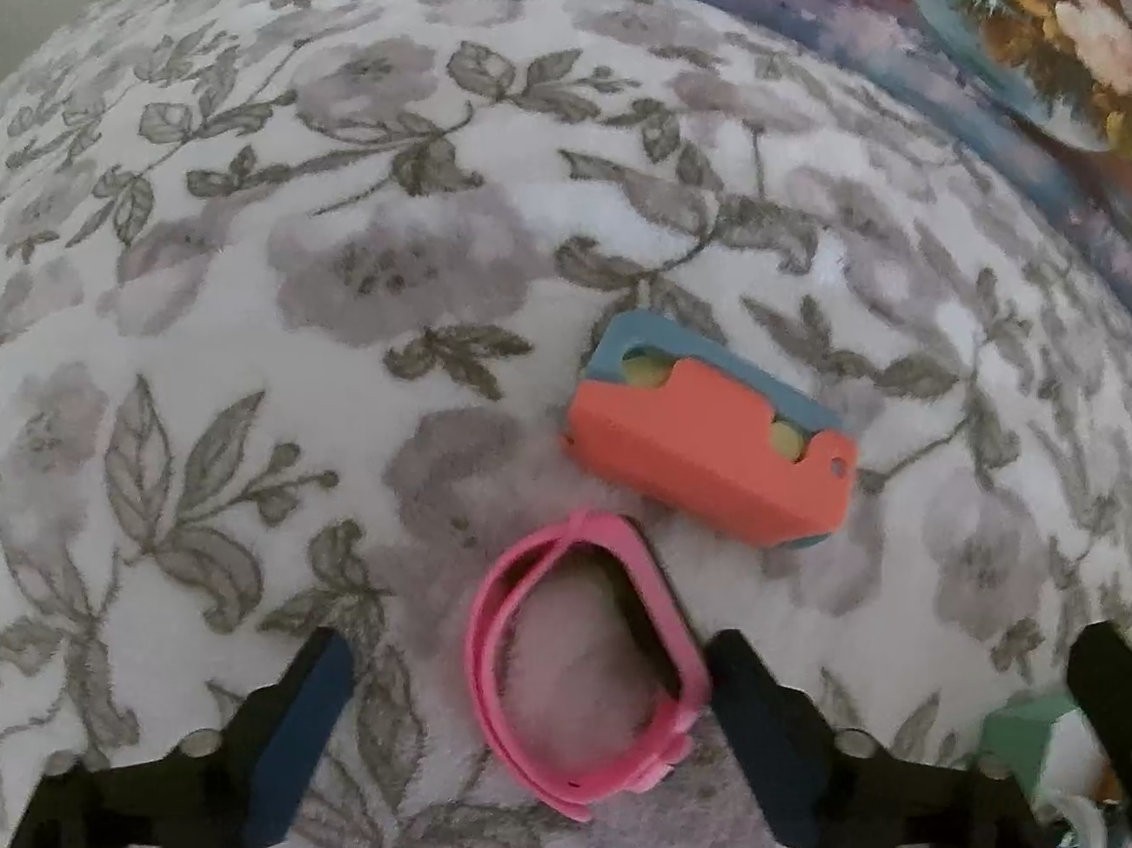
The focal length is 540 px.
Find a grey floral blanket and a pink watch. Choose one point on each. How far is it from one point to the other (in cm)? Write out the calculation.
Grey floral blanket: at (209, 357), depth ≈ 12.9 cm
Pink watch: at (513, 577), depth ≈ 11.1 cm
Offset across the image ≈ 10.3 cm
Depth offset = 12.9 − 11.1 = 1.8 cm
Distance = √(offset across the image² + depth offset²) = √(10.3² + 1.8²) = 10.5 cm
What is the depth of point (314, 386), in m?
0.130
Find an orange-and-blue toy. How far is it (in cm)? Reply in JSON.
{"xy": [673, 417], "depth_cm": 11.1}
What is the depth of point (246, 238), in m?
0.138
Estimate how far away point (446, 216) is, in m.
0.139
